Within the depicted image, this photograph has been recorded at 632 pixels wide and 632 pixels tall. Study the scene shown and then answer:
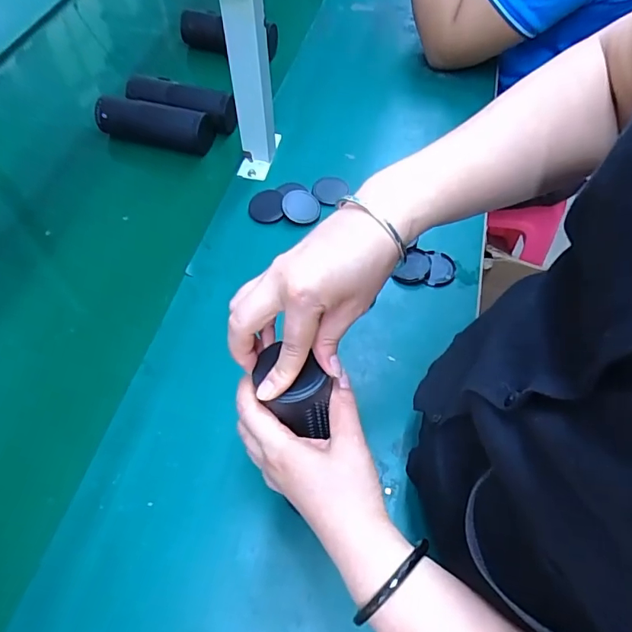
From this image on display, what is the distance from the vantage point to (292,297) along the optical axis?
28.0 centimetres

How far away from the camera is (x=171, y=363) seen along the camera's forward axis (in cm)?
52.4

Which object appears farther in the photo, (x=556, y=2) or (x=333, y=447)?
(x=556, y=2)

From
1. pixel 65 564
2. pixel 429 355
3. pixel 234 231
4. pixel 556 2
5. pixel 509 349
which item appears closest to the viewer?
pixel 509 349

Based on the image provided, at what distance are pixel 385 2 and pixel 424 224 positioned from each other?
2.763ft

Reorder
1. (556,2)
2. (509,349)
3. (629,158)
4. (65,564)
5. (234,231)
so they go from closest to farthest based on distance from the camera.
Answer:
(629,158) < (509,349) < (65,564) < (234,231) < (556,2)

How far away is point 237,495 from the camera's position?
44.9 cm

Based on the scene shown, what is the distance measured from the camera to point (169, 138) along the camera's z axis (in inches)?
27.26

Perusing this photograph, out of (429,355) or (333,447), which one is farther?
(429,355)

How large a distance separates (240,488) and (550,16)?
772mm

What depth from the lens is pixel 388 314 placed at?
54.7 centimetres

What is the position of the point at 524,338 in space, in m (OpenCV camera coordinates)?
(0.118, 0.013, 0.268)

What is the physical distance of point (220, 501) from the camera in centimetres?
44.2

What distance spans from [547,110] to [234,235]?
39.0 centimetres

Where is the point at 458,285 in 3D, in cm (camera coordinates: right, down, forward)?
(16.9, -3.7, 56.4)

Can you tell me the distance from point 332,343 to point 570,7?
27.44 inches

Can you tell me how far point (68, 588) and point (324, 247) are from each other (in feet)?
1.208

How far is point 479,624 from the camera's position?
24.5cm

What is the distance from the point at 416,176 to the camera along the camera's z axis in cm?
31.0

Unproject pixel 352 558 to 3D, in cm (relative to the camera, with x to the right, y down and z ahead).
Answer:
(2.1, 14.0, 27.5)

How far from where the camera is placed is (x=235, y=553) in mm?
416

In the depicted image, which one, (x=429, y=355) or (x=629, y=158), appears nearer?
(x=629, y=158)

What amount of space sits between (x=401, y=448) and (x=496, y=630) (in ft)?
0.738
